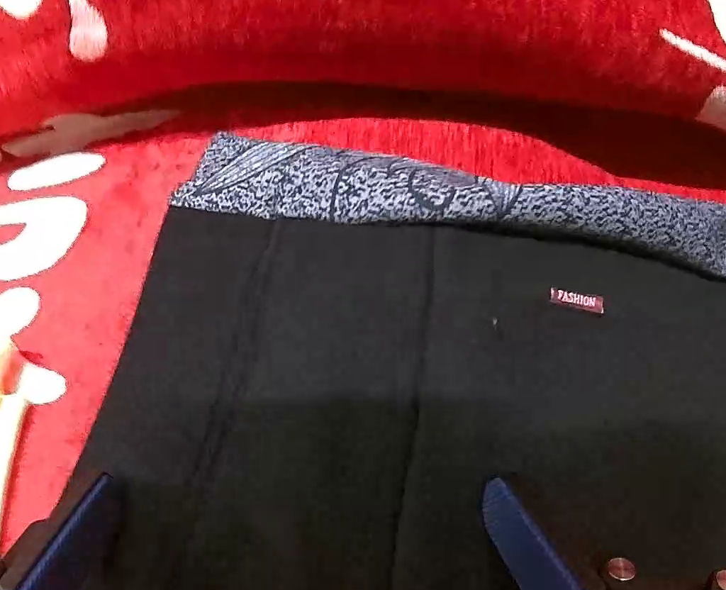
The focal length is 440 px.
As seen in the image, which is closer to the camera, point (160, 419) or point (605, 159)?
point (160, 419)

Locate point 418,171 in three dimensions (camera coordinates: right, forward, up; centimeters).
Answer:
(2.2, 16.1, 4.7)

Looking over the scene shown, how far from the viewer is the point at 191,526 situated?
0.108 meters

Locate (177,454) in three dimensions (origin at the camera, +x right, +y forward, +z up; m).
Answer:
(-0.057, 0.121, -0.049)

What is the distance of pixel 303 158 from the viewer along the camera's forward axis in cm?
16.9

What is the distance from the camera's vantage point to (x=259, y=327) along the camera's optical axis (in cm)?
14.4

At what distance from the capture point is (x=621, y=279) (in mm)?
149

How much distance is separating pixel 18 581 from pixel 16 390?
0.138m

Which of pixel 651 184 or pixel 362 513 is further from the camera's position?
pixel 651 184

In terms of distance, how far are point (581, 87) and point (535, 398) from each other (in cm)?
14.6

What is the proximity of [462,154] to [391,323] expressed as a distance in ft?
0.352

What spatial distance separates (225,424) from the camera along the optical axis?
127mm

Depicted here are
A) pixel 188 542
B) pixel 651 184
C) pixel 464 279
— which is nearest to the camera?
pixel 188 542

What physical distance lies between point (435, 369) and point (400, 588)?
0.222 ft

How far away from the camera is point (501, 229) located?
15.7 centimetres

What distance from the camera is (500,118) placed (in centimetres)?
21.4

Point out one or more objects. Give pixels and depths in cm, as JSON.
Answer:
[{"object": "grey patterned lining strip", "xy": [437, 193], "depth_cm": 15.6}, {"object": "black pants", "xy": [437, 432], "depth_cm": 12.6}]

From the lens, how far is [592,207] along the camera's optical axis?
0.484 ft
